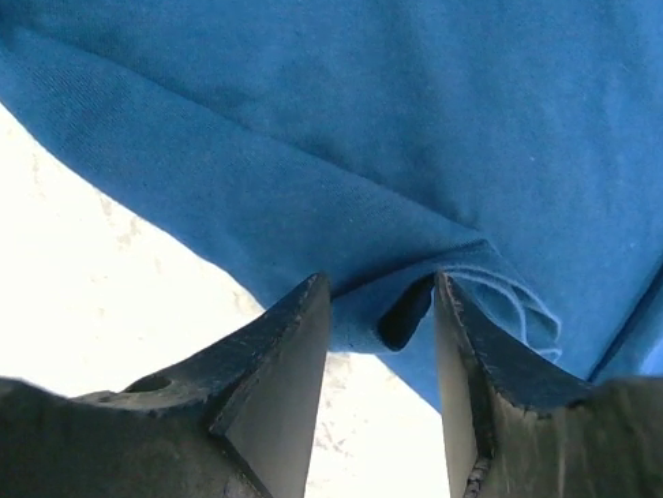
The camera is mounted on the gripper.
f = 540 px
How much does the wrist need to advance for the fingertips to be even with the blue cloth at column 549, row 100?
2in.
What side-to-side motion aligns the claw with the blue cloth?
Right 2in.
